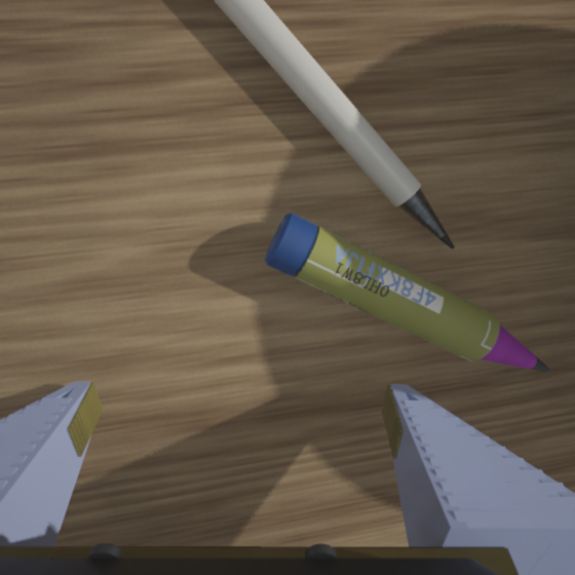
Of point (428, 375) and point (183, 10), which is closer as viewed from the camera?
point (183, 10)

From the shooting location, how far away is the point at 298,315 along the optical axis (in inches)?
4.92

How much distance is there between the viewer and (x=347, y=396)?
0.425ft

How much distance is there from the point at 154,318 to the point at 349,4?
0.104 metres

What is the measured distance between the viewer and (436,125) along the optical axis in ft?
0.410

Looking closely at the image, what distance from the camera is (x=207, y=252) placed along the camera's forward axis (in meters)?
0.119

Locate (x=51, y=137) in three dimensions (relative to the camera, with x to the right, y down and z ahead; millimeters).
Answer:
(-62, -40, 111)

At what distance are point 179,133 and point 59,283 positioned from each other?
5.2 cm

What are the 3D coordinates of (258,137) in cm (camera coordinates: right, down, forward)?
(-0.8, -4.2, 11.8)

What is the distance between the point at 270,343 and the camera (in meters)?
0.125

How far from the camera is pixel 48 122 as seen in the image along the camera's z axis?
0.110 meters

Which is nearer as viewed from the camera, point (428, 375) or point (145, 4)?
point (145, 4)

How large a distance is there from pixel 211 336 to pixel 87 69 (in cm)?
7.8

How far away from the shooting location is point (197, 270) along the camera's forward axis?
120mm

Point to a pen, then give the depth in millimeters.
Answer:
(333, 109), 111 millimeters

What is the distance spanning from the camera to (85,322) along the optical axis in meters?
0.117

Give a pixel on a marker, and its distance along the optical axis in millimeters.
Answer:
(392, 294), 112 millimeters

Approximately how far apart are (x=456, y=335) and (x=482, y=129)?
0.206ft
